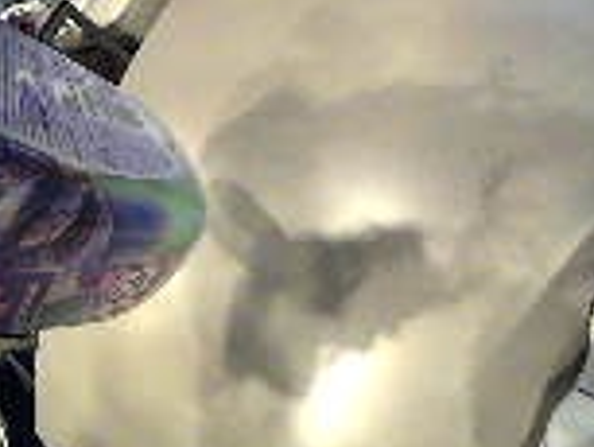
In the comparison between the surface at column 409, row 316 and the surface at column 234, row 192, the closer to the camera is the surface at column 409, row 316.
From the surface at column 409, row 316 to the surface at column 258, row 312 it is 9.6 cm.
Relative to the camera, the surface at column 304, row 165 sits at a depth of 20.3 cm.
The segment joining the surface at column 207, row 437 and the surface at column 234, row 192 has a length of 18.5 cm.
